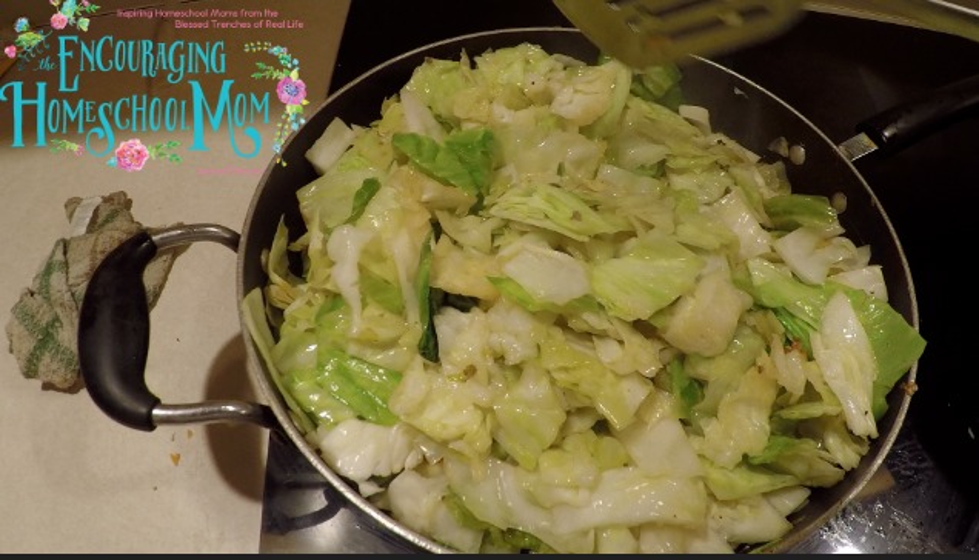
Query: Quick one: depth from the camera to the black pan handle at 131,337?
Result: 45.3 centimetres
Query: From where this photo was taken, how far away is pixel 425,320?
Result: 46.9 centimetres
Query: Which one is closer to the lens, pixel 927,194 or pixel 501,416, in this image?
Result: pixel 501,416
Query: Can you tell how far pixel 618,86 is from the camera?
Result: 53.2 centimetres
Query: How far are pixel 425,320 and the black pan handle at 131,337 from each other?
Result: 12.8 centimetres
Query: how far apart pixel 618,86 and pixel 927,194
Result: 21.1 centimetres
